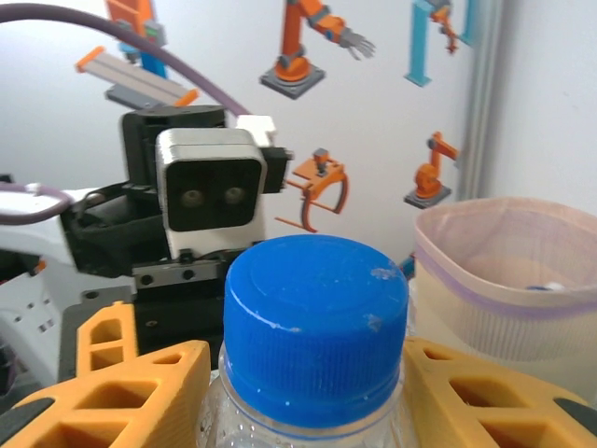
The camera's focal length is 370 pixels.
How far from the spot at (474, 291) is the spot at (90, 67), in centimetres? Around 65.5 centimetres
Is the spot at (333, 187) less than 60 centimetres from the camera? No
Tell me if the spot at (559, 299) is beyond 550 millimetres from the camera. No
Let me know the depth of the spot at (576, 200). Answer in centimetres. Around 67.3 centimetres
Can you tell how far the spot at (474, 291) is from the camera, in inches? Around 16.3 inches
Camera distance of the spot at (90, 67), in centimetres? Around 59.1 centimetres
